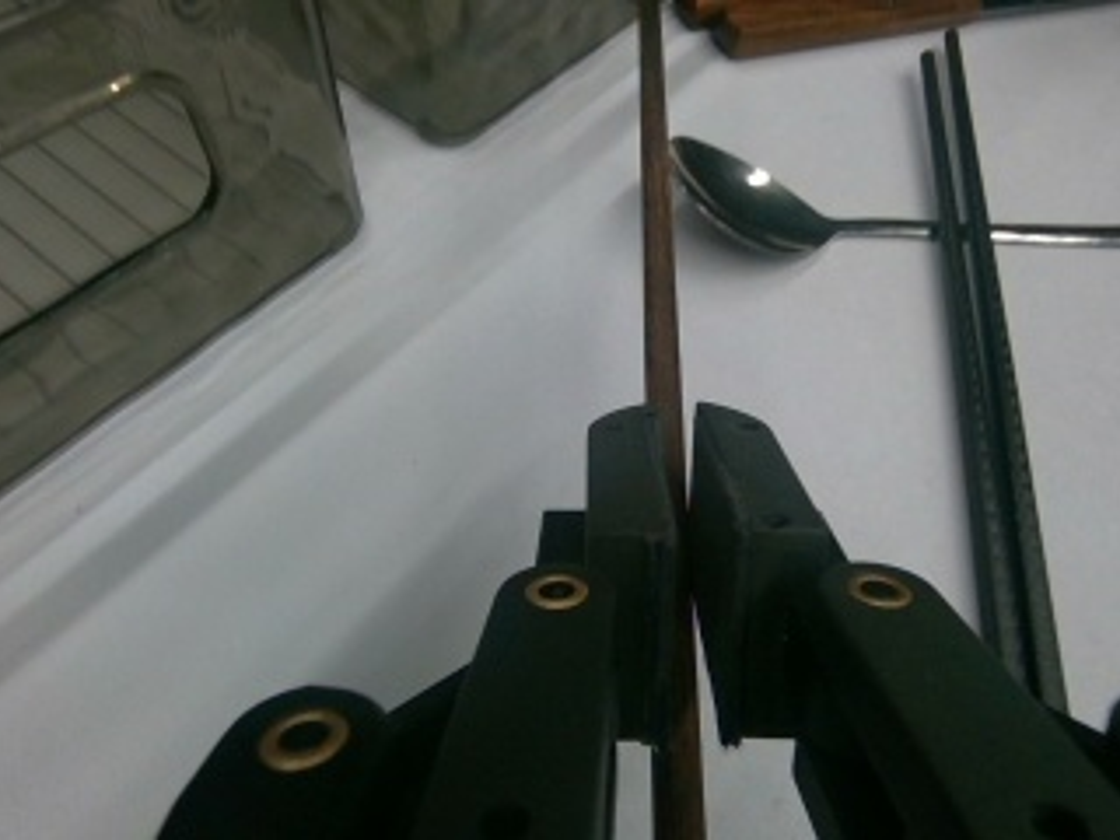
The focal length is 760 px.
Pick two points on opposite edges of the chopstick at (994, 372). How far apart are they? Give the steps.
Physical size: about 1.4 cm
Endpoints: (958, 378), (1014, 369)
Size in the image = sqrt((1014 - 958)^2 + (378 - 369)^2) = 57 px
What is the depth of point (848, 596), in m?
0.070
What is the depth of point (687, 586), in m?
0.095
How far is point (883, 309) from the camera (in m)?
0.196
